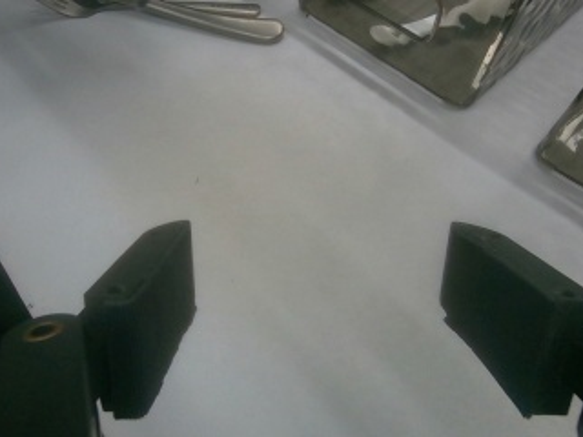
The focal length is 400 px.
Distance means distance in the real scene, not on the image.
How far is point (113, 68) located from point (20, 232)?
0.132m

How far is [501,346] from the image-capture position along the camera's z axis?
80 mm

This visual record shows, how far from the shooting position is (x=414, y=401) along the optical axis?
0.175 meters

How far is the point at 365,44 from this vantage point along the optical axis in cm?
26.8

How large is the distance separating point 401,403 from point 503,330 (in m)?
0.113

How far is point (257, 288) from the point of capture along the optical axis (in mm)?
201

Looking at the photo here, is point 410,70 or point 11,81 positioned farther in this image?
point 11,81

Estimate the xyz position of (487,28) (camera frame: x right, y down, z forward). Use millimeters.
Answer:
(97, -95, 198)

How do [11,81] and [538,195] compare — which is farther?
[11,81]

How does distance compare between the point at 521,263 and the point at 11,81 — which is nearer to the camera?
the point at 521,263

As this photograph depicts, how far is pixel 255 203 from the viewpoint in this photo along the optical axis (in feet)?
0.736

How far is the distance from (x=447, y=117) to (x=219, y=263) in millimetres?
164

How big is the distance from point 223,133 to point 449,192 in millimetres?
139

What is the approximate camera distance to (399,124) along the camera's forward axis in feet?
0.805

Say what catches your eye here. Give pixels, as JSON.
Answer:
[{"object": "forks", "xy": [210, 17]}]

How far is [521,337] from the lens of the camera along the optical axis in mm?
75

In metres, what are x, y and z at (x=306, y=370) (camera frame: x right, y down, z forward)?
(0.007, 0.070, 0.182)

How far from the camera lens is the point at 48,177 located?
0.238m
